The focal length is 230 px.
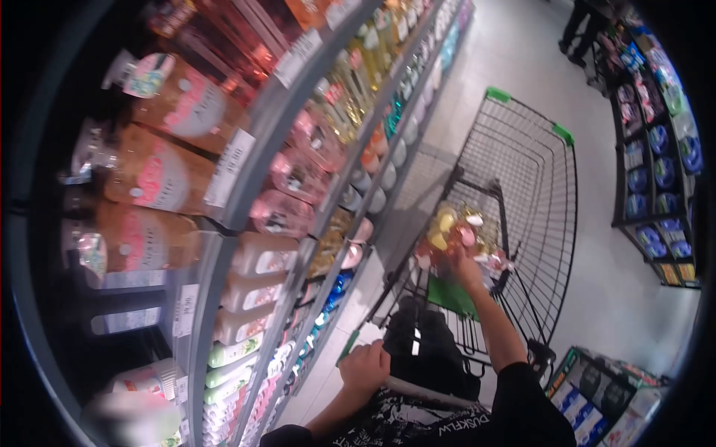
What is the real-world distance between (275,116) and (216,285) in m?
0.258

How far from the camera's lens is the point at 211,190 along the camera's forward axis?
0.751ft

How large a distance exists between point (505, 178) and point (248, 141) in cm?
89.7

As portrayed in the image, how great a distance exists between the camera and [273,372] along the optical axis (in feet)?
2.688

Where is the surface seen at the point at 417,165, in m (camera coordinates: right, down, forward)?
(0.342, -0.360, 1.282)

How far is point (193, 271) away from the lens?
0.288m

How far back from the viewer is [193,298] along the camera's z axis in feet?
0.857

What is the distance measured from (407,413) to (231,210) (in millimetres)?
422

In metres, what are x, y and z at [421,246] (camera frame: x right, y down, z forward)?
(0.211, 0.067, 0.750)

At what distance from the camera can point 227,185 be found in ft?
0.834

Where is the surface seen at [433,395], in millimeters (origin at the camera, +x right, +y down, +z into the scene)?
(148, 335, 343)

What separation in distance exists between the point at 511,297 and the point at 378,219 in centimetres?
74.8

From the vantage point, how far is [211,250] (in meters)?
0.264

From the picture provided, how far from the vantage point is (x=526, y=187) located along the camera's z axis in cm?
73.6

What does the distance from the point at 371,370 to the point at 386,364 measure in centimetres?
4.3

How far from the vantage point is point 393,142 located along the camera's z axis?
2.995ft

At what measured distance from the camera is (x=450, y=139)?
1.288 metres

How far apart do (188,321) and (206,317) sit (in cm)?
3.5
